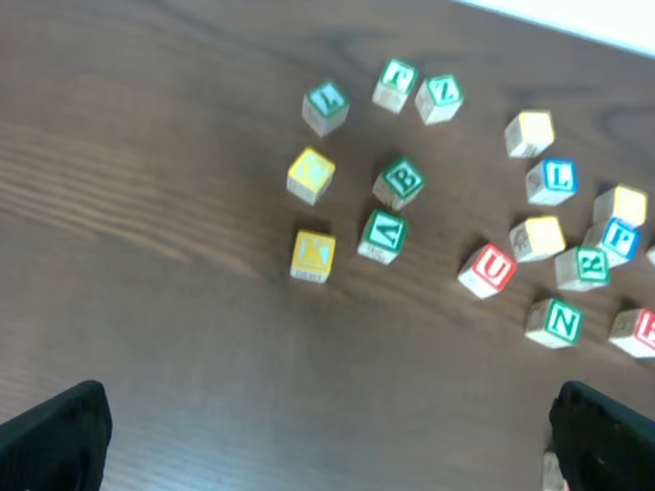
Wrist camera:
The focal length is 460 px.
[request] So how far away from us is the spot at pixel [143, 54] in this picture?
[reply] 42.6 cm
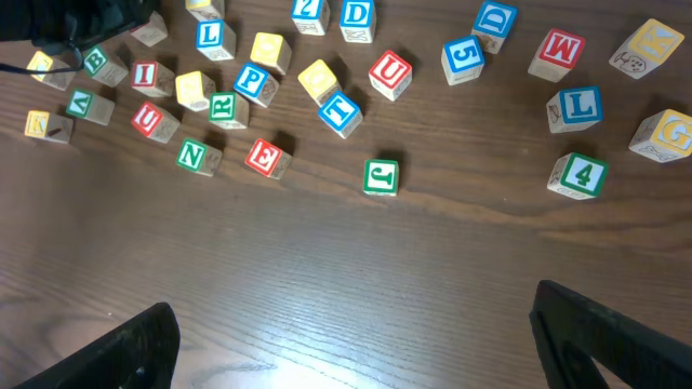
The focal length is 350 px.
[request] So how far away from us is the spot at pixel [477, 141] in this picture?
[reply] 33.6 cm
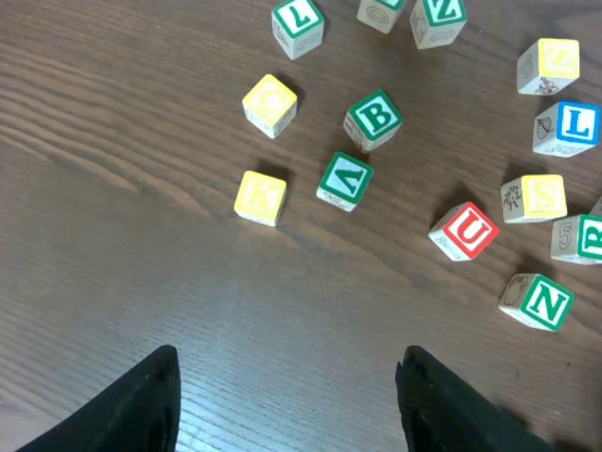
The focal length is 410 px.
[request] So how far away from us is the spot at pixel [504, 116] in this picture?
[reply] 32.9 cm
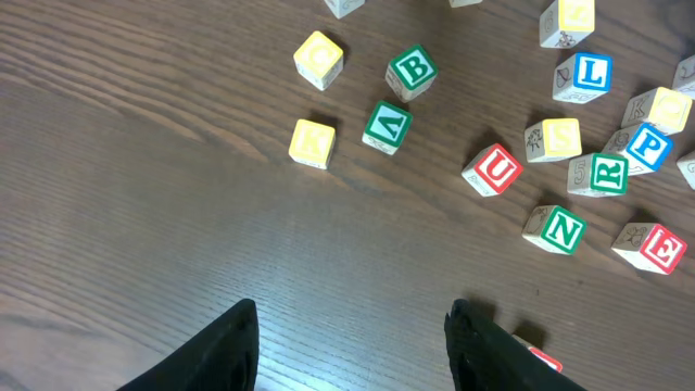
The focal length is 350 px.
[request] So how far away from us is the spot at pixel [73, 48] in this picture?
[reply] 31.0 cm
